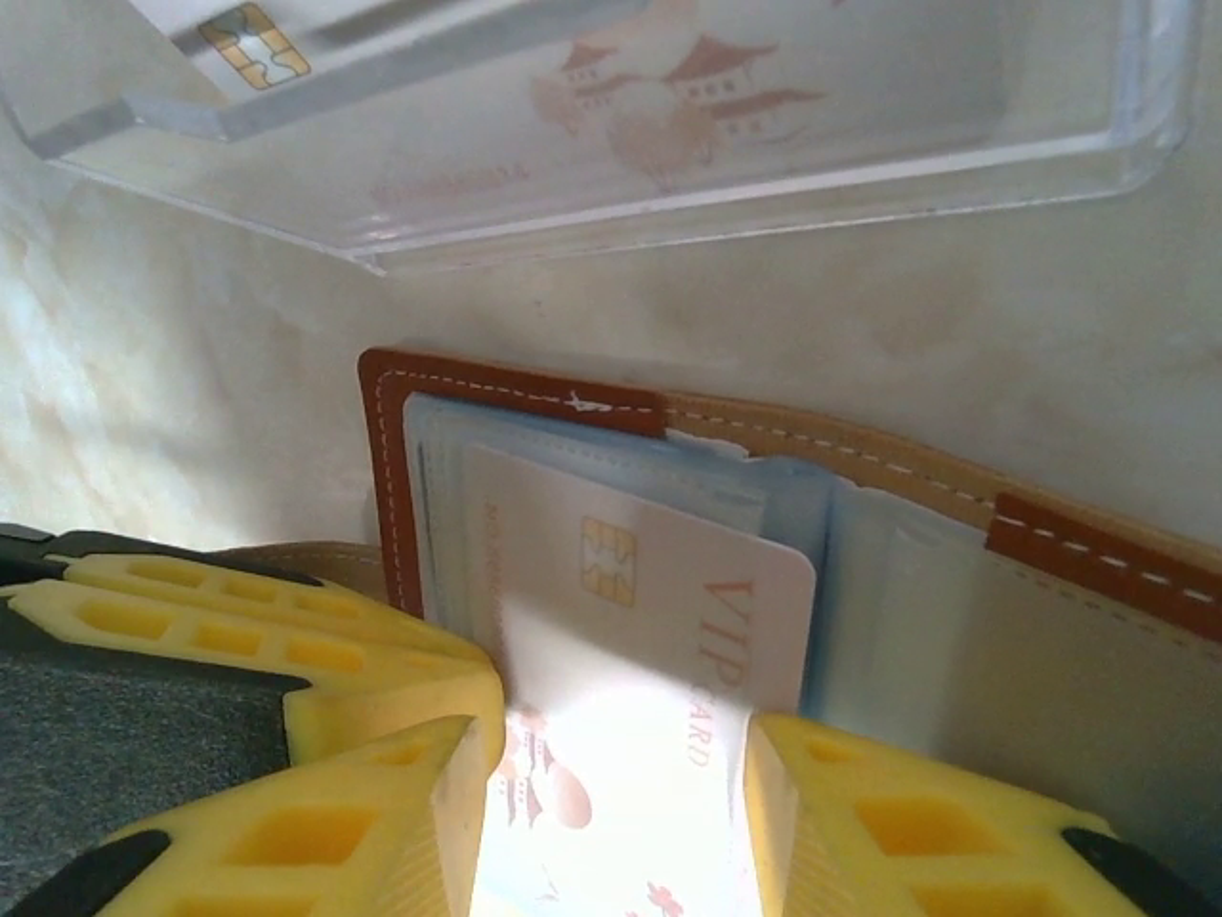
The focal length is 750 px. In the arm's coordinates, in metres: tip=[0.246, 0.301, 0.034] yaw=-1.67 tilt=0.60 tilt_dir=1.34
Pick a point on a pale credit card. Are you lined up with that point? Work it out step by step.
Pale credit card: at (638, 621)
Going straight down, the gripper lands at: (663, 699)
Offset right in the image ~ -0.004 m
Offset up in the image ~ 0.011 m
Image right, in the arm's axes = (cos(yaw), sin(yaw)) = (cos(-1.67), sin(-1.67)) = (-0.099, -0.995)
Image up, in the arm's axes = (-sin(yaw), cos(yaw)) = (0.995, -0.099)
Move = offset right * image right + offset up * image up = -0.004 * (-0.099, -0.995) + 0.011 * (0.995, -0.099) = (0.011, 0.003) m
Target = tip + move = (0.246, 0.301) + (0.011, 0.003) = (0.257, 0.304) m
Length of the move = sqrt(0.011**2 + 0.003**2) = 0.011 m
Lined up (within 0.02 m)? 0.011 < 0.02, so yes
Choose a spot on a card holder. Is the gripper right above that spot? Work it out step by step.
Card holder: at (1020, 635)
Going straight down, the gripper lands at: (663, 699)
Offset right in the image ~ 0.039 m
Offset up in the image ~ 0.019 m
Image right, in the arm's axes = (cos(yaw), sin(yaw)) = (cos(-1.67), sin(-1.67)) = (-0.099, -0.995)
Image up, in the arm's axes = (-sin(yaw), cos(yaw)) = (0.995, -0.099)
Move = offset right * image right + offset up * image up = 0.039 * (-0.099, -0.995) + 0.019 * (0.995, -0.099) = (0.015, -0.041) m
Target = tip + move = (0.246, 0.301) + (0.015, -0.041) = (0.261, 0.260) m
Length of the move = sqrt(0.015**2 + (-0.041)**2) = 0.044 m
Lined up (within 0.02 m)? 0.044 >= 0.02, so no
